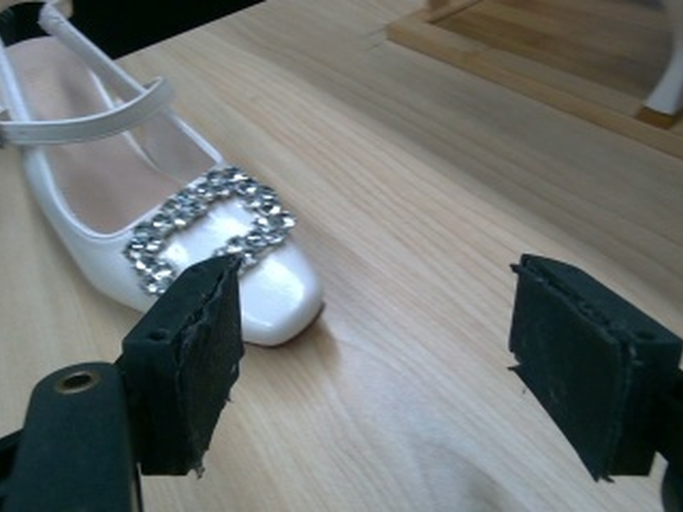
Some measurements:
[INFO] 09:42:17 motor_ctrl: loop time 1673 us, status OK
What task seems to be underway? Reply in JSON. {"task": "possibly picking up or moving a shoe"}
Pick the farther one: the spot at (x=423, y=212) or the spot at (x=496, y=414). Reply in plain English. The spot at (x=423, y=212) sits farther back.
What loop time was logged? 1673 us
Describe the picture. A white shoe with a sparkling buckle and a strap sits on a light wooden surface, with two dark gripper fingers in the foreground.
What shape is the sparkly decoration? A hollow rectangle
